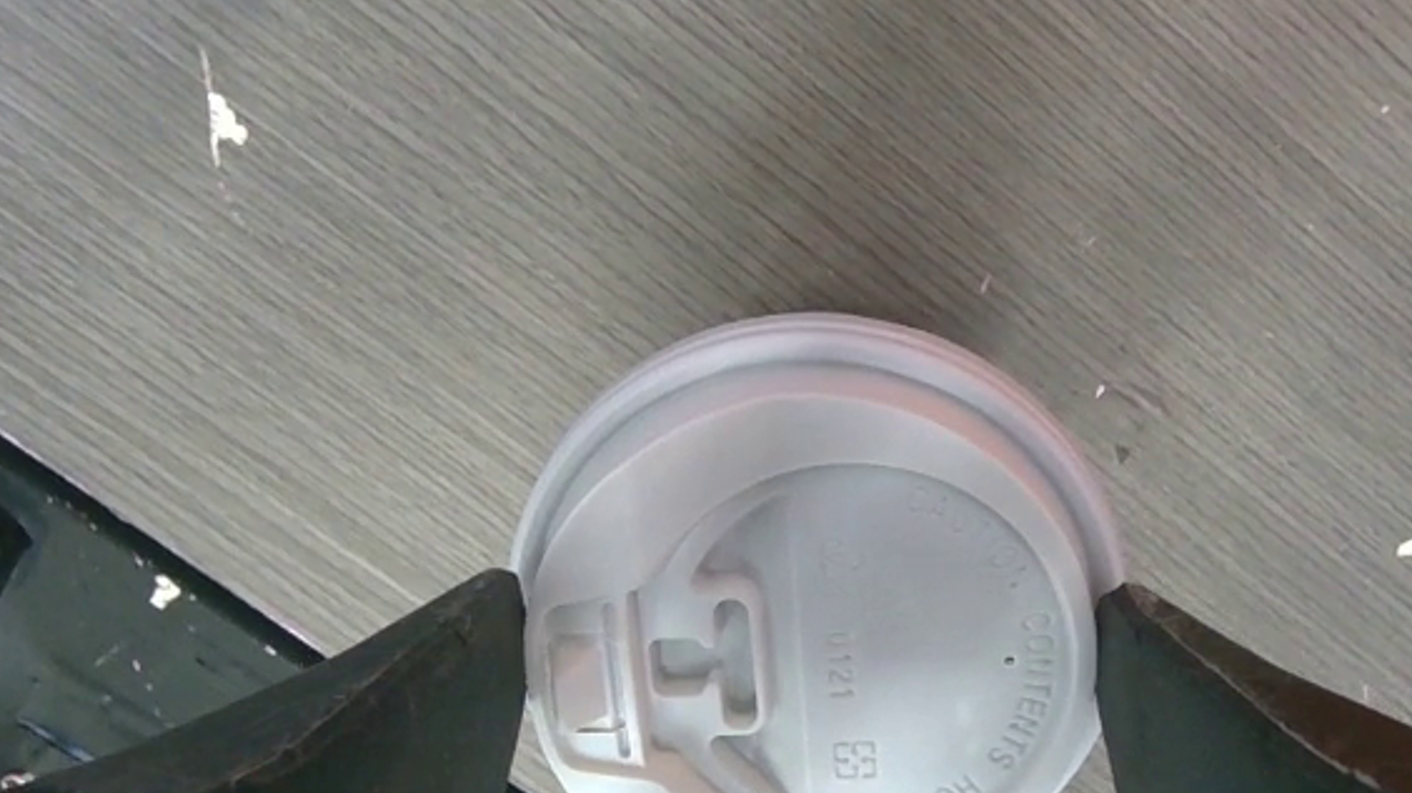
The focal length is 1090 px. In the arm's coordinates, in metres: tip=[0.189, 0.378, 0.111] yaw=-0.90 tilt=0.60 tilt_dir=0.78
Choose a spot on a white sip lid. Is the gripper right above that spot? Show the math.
White sip lid: pixel (817, 559)
Spot straight below the gripper: (808, 605)
Gap right in the image ≈ 0.001 m
Gap up in the image ≈ 0.008 m
Image right, in the arm's axes = (cos(yaw), sin(yaw)) = (cos(-0.90), sin(-0.90)) = (0.622, -0.783)
Image up, in the arm's axes = (-sin(yaw), cos(yaw)) = (0.783, 0.622)
Move = gap right * image right + gap up * image up = 0.001 * (0.622, -0.783) + 0.008 * (0.783, 0.622) = (0.007, 0.004) m
Target = tip + move = (0.189, 0.378) + (0.007, 0.004) = (0.196, 0.382) m
Distance to move = sqrt(0.007^2 + 0.004^2) = 0.008 m
Lined up (within 0.02 m)? 0.008 < 0.02, so yes
